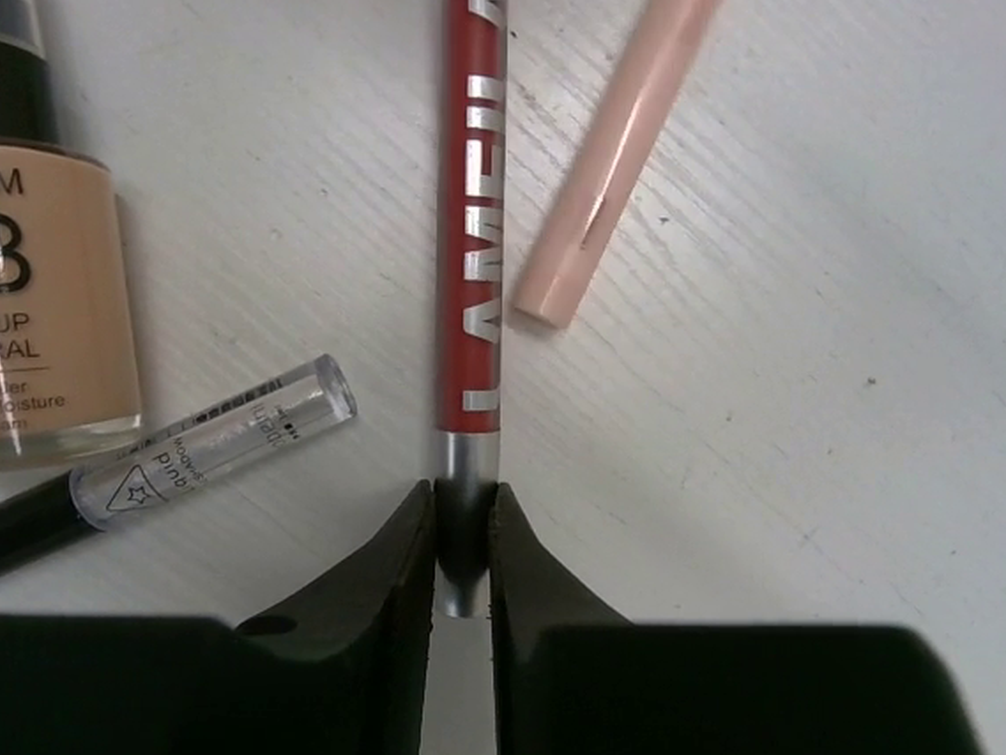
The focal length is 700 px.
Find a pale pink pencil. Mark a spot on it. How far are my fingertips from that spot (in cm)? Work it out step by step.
Where the fingertips would meet: pixel (464, 501), depth ≈ 14.9 cm
Pale pink pencil: pixel (617, 149), depth ≈ 14.5 cm
Forward = object depth − fingertip depth = 14.5 − 14.9 = -0.4 cm
Right of the fingertips ≈ 3.2 cm
Down from the fingertips ≈ -7.4 cm
Total distance = √(forward² + right² + down²) = √((-0.4)² + 3.2² + (-7.4)²) = 8.1 cm
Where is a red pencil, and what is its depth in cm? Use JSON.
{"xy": [472, 220], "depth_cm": 13.6}
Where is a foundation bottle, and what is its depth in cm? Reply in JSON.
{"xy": [16, 326], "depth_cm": 10.9}
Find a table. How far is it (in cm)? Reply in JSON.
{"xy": [812, 430], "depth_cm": 15.6}
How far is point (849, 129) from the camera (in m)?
0.148
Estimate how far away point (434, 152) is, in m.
0.141
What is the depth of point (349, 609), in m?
0.082
